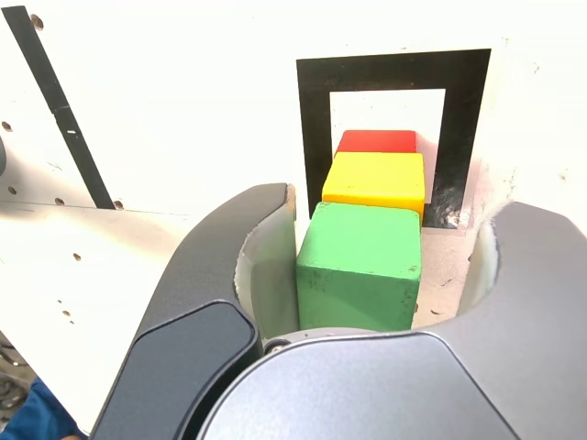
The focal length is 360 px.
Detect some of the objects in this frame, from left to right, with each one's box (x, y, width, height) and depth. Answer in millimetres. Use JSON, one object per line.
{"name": "yellow block", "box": [322, 152, 103, 70], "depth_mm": 151}
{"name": "red block", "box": [337, 130, 79, 23], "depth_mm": 195}

